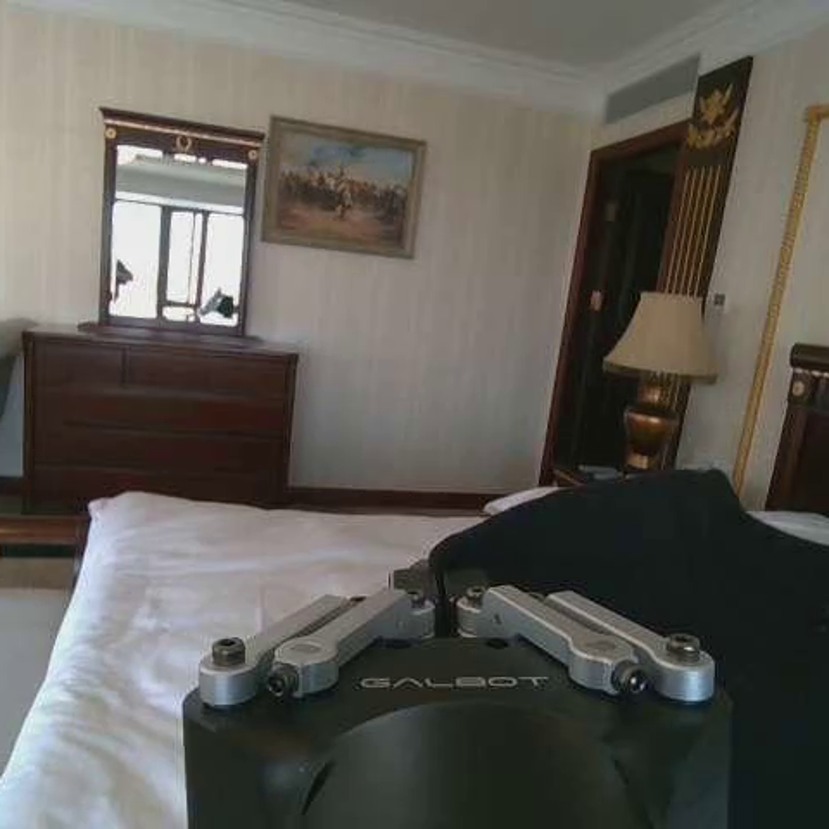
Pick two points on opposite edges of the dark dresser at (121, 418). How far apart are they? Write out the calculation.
True size ≈ 112.1 cm
Edge pixels: (26, 418), (291, 418)
Apparent size = 291 − 26 = 265 px
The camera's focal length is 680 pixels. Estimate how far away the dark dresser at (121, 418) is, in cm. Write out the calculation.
Distance from the camera = focal length × true size / apparent size = 680 × 112.1 / 265 = 287.7 cm
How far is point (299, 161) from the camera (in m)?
3.363
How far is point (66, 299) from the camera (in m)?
3.247
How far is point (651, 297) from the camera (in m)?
2.607
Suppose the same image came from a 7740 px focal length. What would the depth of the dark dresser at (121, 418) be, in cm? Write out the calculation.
Distance from the camera = focal length × true size / apparent size = 7740 × 112.1 / 265 = 3274.2 cm
